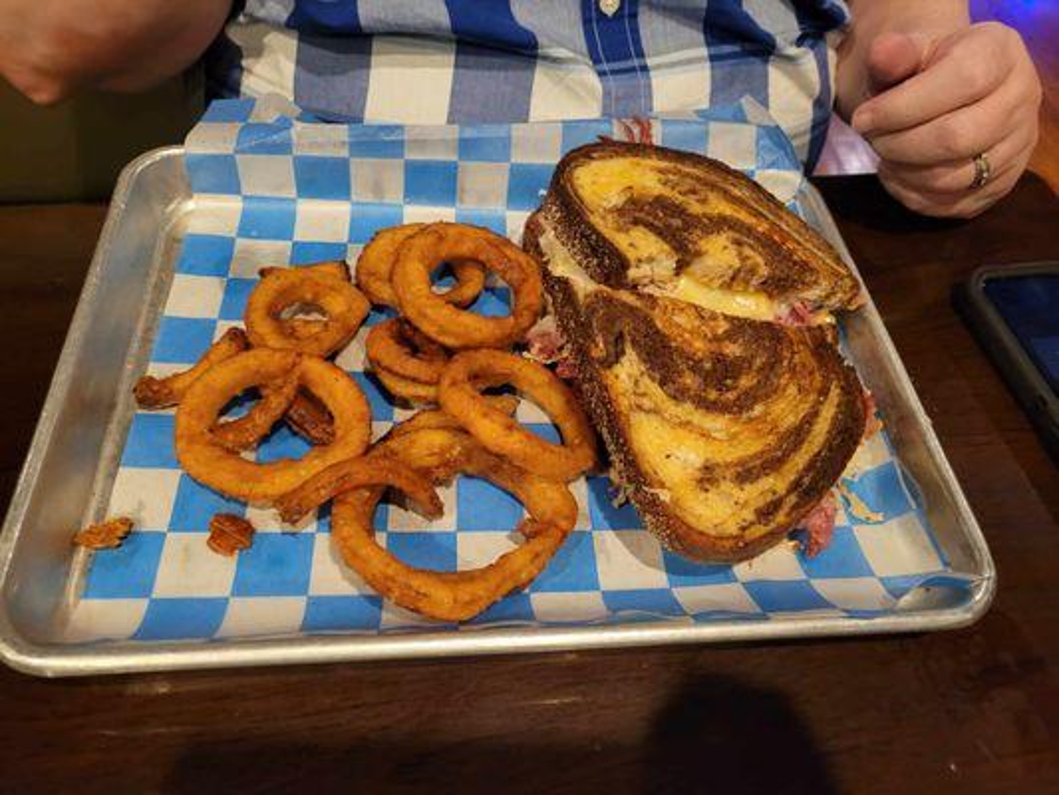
Please work out how wide the onion ring located at <459, 583> is. Report lengths in centimetres. No need to be exact.
8

How far away from the viewer does the onion ring located at <459, 583> sit (centimetres)? No need to be exact.
40

